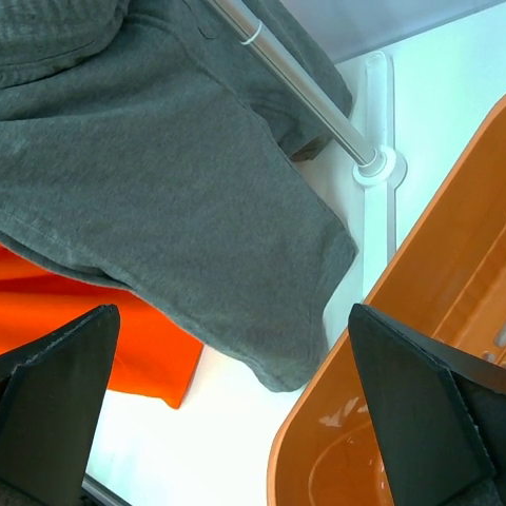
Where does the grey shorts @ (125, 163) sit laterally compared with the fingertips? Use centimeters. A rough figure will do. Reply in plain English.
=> To be in line with the grey shorts @ (125, 163), the fingertips should slide 8 cm to the left.
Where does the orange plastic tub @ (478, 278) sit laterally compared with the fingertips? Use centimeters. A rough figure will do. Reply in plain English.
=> To be in line with the orange plastic tub @ (478, 278), the fingertips should slide 21 cm to the right.
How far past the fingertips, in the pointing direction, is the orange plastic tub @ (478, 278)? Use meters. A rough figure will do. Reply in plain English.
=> To be level with the orange plastic tub @ (478, 278), the gripper must still advance 0.13 m.
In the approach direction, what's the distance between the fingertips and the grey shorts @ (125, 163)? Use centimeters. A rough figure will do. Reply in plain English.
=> The approach-axis offset between the TCP and the grey shorts @ (125, 163) is 18 cm.
